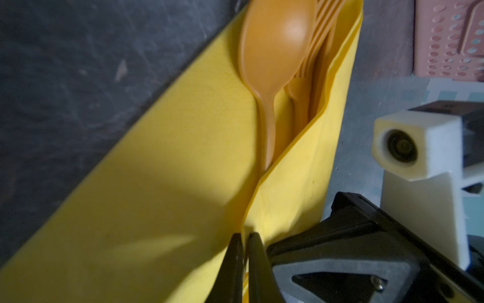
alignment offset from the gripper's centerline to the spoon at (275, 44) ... right by 13 mm and up by 91 mm
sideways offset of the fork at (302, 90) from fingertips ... right by 32 mm
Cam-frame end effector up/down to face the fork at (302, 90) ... up
